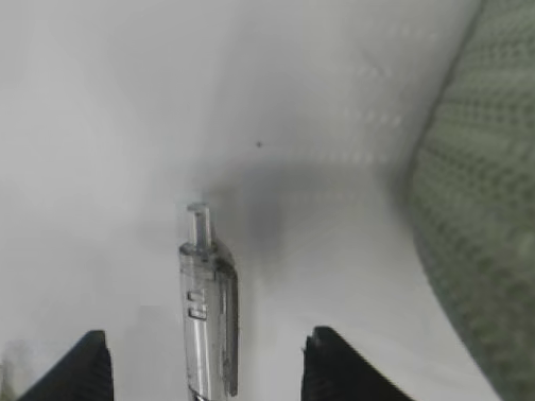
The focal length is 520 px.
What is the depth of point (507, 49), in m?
0.098
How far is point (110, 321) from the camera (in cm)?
15.0
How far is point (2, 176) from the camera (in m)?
0.135
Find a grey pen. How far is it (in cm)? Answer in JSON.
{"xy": [207, 267], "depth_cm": 13.8}
